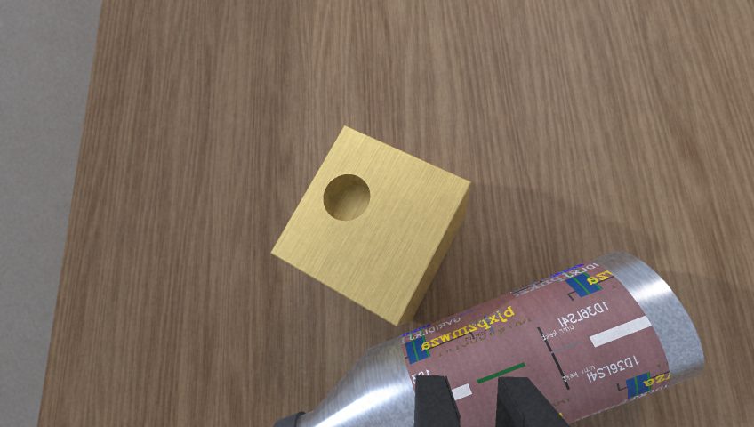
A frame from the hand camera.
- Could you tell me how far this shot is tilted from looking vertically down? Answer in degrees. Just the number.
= 17
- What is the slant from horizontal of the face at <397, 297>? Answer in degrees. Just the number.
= 0
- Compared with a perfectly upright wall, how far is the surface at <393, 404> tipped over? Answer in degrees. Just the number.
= 78
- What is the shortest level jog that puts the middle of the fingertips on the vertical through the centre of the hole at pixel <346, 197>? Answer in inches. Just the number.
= 3.9
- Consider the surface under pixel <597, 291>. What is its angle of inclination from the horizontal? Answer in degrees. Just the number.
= 36
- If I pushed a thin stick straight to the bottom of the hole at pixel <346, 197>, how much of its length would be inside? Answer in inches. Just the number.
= 0.7
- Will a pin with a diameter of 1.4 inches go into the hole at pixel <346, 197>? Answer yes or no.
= no
